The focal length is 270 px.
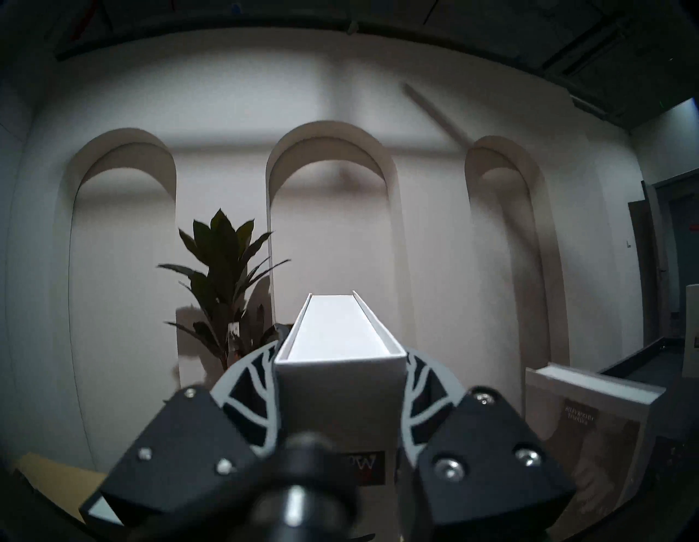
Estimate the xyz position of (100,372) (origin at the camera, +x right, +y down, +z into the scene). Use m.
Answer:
(-1.434, 0.613, 1.317)

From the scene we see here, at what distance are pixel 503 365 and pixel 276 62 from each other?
260.5 centimetres

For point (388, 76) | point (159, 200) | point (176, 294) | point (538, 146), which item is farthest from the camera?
point (538, 146)

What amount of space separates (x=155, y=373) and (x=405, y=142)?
2066mm

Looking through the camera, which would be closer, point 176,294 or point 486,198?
point 176,294

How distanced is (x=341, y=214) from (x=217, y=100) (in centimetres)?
102.7

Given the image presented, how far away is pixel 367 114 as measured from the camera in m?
1.630

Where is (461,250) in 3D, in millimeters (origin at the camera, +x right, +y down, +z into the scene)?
(748, -122, 1638)

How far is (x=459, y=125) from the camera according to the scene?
1762 mm

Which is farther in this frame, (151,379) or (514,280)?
(514,280)

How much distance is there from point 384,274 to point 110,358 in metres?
1.747

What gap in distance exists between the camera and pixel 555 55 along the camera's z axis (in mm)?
1637

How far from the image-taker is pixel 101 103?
130.2cm

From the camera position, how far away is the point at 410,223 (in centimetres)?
159.2

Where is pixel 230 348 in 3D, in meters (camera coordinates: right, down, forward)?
(-0.510, 0.361, 1.177)

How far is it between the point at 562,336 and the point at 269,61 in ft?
9.320

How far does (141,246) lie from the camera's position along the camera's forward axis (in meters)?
1.451

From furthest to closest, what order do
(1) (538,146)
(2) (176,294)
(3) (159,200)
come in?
(1) (538,146) → (3) (159,200) → (2) (176,294)

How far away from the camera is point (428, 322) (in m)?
1.537

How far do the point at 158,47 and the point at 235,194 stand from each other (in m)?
1.290

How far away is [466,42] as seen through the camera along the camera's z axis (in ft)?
6.204

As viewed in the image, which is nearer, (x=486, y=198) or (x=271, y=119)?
(x=271, y=119)

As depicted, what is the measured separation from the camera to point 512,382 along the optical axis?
1.810 metres
